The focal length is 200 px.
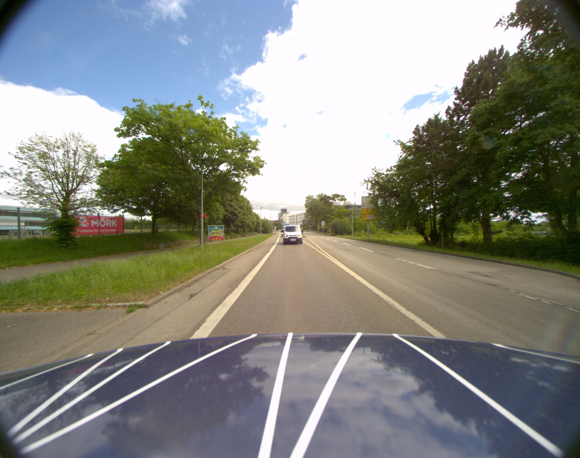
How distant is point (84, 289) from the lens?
16.7 ft

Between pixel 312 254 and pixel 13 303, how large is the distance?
11.2m

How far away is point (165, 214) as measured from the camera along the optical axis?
1998 cm

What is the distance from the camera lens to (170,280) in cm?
612

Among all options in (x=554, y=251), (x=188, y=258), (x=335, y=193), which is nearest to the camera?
(x=188, y=258)

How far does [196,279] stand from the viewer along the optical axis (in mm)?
6653

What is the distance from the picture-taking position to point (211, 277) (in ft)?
24.0

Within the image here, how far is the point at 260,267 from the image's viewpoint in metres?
9.11

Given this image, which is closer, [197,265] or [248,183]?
[197,265]

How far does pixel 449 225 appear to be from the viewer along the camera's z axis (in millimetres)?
18454

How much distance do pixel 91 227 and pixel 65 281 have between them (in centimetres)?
1342

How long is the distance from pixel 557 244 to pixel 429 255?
6.49 m

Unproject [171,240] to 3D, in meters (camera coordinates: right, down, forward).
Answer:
(-13.57, 1.06, 23.12)

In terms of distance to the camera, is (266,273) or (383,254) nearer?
(266,273)

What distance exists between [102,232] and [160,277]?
658 inches

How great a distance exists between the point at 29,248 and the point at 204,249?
9.20m

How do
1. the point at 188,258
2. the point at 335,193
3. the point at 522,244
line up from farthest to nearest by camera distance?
1. the point at 335,193
2. the point at 522,244
3. the point at 188,258

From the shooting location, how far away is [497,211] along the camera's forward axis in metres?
11.5

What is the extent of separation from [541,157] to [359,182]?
47.0 ft

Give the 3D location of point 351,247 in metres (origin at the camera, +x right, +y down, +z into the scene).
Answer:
(5.10, 1.39, 17.19)

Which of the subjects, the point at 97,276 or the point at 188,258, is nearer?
the point at 97,276

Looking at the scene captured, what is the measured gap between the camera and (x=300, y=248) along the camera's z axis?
663 inches

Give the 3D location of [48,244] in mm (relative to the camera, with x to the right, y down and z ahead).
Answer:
(-14736, 825, 12369)
